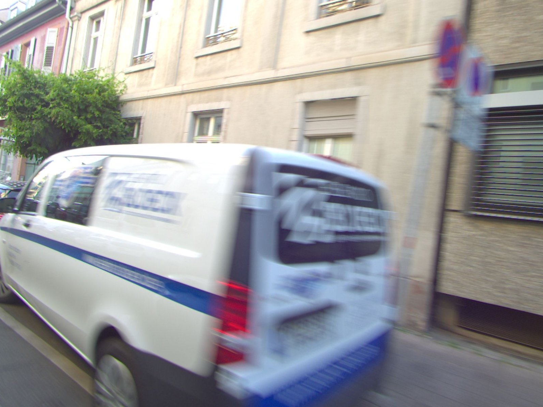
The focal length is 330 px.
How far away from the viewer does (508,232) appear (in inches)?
165

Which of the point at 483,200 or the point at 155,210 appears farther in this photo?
the point at 483,200

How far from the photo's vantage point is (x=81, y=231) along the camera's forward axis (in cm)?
250

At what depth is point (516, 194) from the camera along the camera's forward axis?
4352 mm

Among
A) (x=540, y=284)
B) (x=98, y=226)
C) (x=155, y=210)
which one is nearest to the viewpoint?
(x=155, y=210)

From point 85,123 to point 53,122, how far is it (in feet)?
2.42

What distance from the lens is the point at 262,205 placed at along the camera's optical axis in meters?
1.40

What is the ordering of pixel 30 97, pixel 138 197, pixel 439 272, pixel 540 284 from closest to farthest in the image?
pixel 138 197 → pixel 540 284 → pixel 439 272 → pixel 30 97

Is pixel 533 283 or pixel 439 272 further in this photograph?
pixel 439 272

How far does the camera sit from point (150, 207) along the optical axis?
2.00 meters

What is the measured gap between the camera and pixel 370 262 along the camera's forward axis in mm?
2281

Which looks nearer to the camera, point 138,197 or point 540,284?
point 138,197

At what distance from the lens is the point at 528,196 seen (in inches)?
168

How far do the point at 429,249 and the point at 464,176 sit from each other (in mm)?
1097

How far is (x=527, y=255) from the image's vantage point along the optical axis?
405 cm

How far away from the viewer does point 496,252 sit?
4250 mm

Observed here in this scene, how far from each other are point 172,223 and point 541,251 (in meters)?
4.44

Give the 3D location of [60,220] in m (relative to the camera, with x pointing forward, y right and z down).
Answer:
(2.90, -1.77, 0.14)

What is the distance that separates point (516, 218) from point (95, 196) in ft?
15.3

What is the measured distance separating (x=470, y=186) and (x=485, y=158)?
0.40 metres

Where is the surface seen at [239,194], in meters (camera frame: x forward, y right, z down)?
(1.56, -0.15, -0.04)

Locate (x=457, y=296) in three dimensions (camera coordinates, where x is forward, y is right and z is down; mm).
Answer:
(4481, 2561, 1232)

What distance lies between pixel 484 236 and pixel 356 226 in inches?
127
